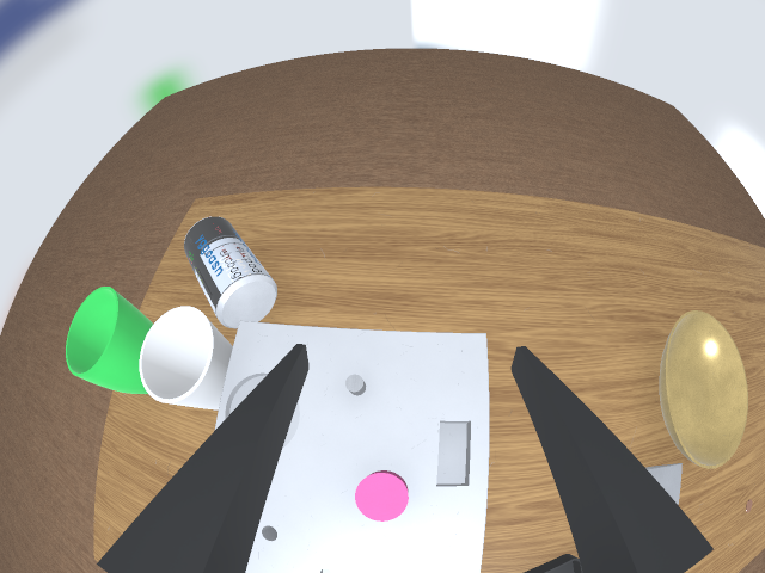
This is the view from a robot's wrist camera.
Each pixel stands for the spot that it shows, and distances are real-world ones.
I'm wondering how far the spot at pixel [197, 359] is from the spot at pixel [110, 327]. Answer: 13.0 cm
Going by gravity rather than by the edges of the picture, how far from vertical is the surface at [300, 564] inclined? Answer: 90 degrees
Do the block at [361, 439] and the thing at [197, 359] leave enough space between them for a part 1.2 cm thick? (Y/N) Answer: N
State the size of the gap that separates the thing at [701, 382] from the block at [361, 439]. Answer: 18.7 cm
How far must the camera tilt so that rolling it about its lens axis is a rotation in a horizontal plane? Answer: 31 degrees
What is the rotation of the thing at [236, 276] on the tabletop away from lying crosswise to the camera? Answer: 47 degrees
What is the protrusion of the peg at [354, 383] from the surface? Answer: 1.2 cm
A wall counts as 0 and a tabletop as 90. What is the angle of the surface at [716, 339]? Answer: 33 degrees
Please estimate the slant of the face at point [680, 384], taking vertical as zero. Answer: 90 degrees
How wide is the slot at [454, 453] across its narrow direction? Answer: 1.8 cm
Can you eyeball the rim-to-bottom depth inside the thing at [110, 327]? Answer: 9.9 cm
